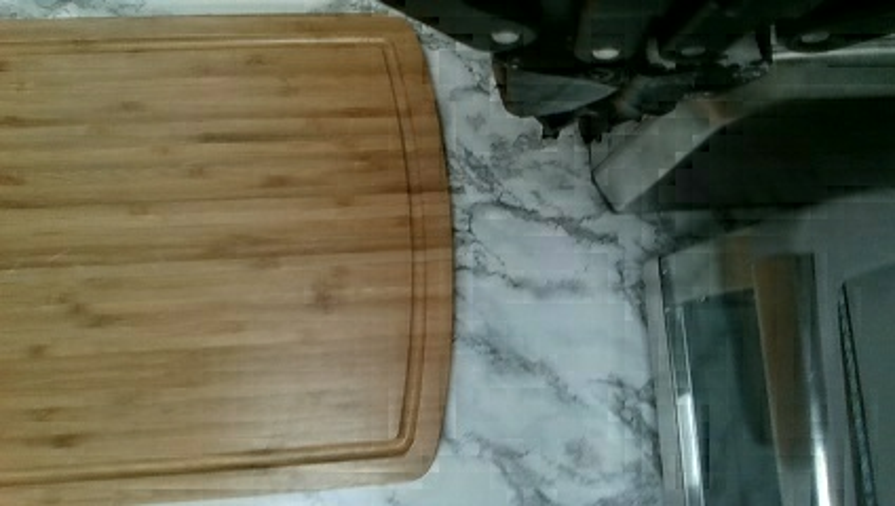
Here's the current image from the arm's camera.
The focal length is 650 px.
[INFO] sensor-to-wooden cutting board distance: 393 millimetres
